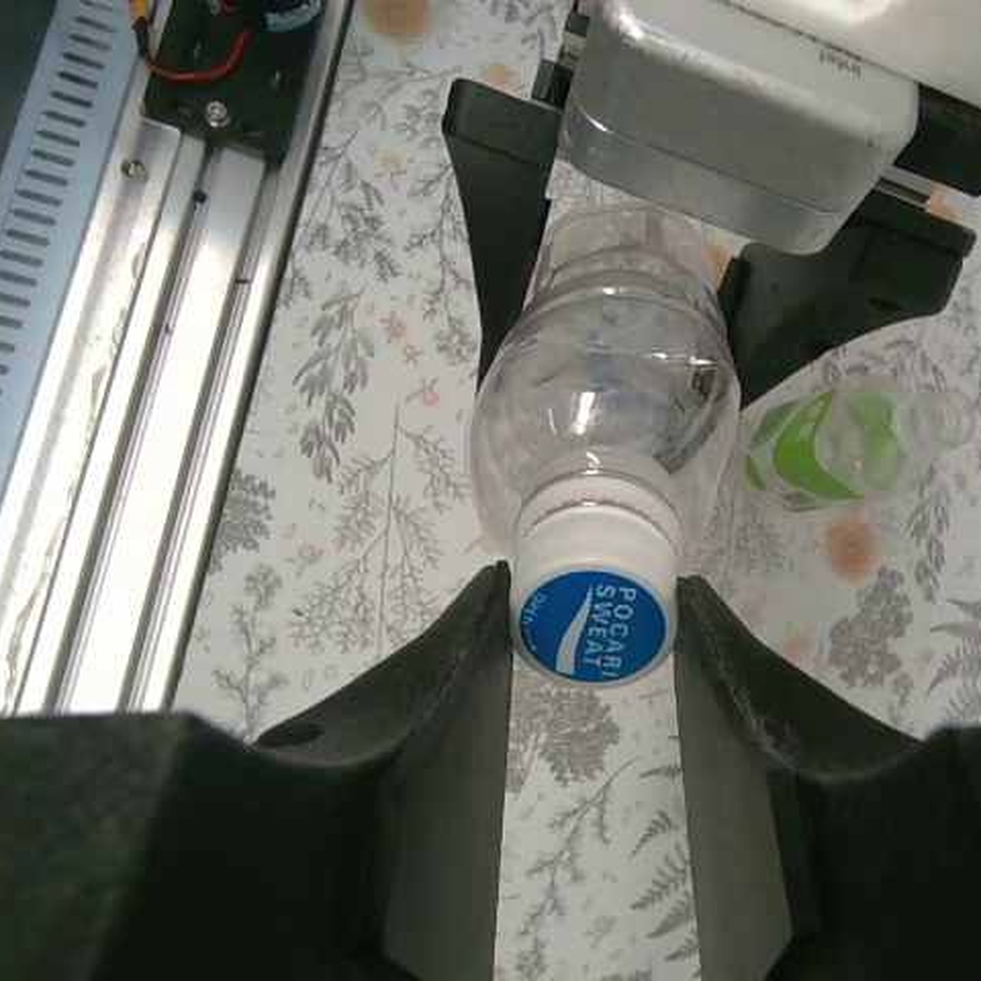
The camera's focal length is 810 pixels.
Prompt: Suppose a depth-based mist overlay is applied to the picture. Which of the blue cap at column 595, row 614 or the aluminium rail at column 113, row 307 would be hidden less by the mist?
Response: the blue cap

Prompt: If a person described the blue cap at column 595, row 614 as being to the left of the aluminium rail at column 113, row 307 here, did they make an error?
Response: yes

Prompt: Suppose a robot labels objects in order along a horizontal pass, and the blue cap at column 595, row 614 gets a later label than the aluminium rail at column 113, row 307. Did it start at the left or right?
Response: left

